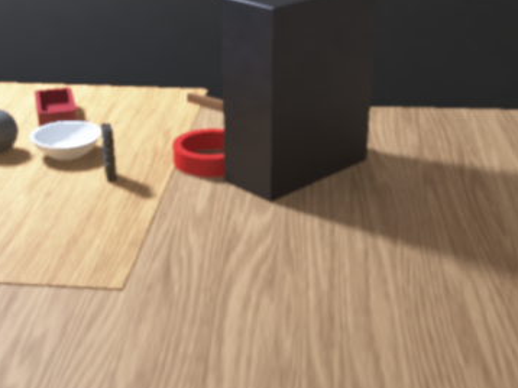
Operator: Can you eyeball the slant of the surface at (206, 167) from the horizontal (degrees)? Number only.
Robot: 90
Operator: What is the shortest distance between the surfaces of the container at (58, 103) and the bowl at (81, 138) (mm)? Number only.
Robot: 39
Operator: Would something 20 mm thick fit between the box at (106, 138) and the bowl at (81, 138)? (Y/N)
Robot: Y
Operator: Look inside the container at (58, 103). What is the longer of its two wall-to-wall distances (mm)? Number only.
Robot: 87
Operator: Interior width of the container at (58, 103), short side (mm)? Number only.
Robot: 40
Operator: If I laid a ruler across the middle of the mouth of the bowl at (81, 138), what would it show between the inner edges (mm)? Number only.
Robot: 81
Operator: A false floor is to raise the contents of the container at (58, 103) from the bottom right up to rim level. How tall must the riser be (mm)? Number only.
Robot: 20
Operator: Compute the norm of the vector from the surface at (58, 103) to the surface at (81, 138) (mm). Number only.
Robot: 149
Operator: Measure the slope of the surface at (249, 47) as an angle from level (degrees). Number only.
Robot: 90
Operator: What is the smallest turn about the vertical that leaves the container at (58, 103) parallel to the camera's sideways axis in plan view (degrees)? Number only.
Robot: 74
